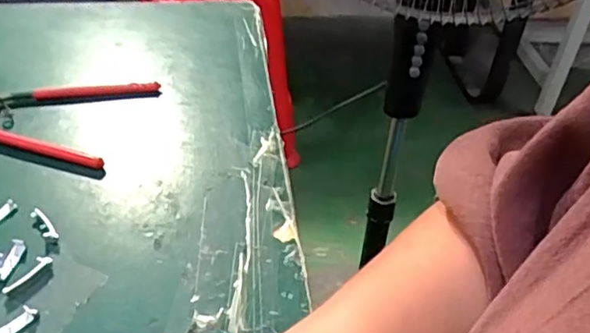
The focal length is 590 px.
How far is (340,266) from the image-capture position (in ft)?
4.335

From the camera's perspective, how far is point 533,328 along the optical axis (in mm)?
185

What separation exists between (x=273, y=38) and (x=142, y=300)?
113.2cm

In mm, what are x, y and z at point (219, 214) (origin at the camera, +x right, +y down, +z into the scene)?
(-49, 31, 382)

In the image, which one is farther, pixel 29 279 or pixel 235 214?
pixel 235 214

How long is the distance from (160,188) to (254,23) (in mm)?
250

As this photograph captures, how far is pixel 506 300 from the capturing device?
218mm

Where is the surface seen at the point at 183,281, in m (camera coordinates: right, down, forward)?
(-0.064, 0.066, 0.337)

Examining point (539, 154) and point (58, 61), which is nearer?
point (539, 154)

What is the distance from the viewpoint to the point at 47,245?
353mm

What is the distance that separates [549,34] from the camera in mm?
2087

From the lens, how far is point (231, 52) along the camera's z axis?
0.547m

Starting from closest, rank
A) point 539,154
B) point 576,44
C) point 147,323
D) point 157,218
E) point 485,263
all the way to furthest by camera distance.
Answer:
point 539,154 → point 485,263 → point 147,323 → point 157,218 → point 576,44

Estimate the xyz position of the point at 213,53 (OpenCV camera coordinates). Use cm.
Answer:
(-7.5, -10.3, 54.3)

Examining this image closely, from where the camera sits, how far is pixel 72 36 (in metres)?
0.556

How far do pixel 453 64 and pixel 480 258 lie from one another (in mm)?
2055

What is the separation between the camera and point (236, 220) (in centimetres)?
37.9

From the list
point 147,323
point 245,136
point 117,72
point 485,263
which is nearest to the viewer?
point 485,263

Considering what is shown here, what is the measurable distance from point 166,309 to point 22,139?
0.187m

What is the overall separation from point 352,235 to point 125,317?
3.756ft

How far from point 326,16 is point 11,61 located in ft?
5.906

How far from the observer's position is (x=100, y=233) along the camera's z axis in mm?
365
